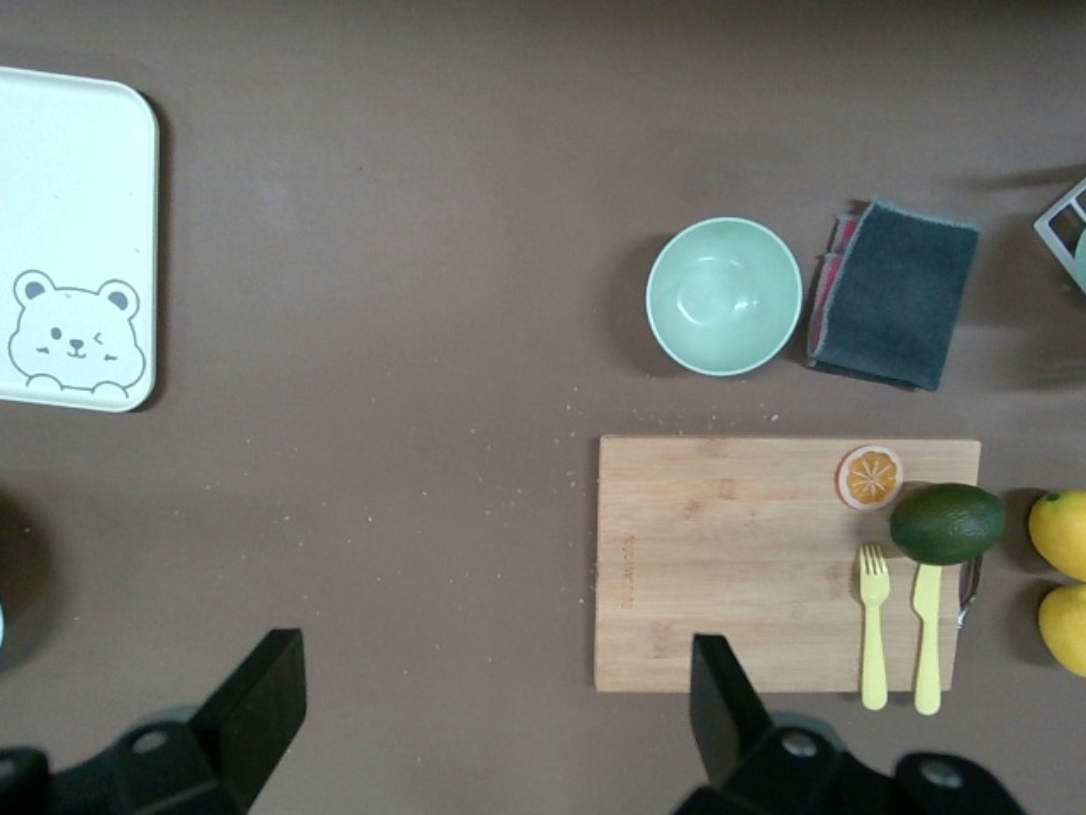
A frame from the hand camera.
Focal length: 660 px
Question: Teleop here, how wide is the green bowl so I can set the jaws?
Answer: approx. 4.7in

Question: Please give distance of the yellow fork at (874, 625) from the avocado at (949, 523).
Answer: approx. 5.0in

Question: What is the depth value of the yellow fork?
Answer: approx. 22.8in

